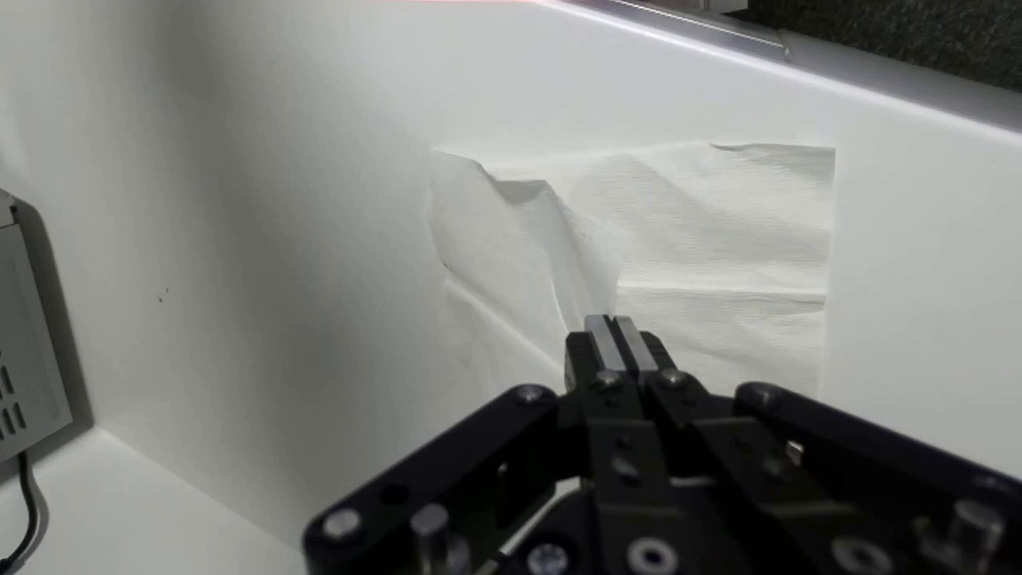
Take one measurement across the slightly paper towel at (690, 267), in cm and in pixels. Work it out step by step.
Physical size ~ 20.4 cm
Edges: (446, 265), (827, 269)
Size in the image = sqrt((827 - 446)**2 + (269 - 265)**2) = 381 px
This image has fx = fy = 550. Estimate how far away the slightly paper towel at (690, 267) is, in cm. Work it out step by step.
Distance from the camera = focal length * physical size / size in the image = 550 * 20.4 / 381 = 29.4 cm
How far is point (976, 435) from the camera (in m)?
0.263
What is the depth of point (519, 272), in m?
0.317
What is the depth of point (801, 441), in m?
0.109
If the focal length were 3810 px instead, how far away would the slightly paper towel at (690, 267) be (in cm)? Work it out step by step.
Distance from the camera = focal length * physical size / size in the image = 3810 * 20.4 / 381 = 204.0 cm
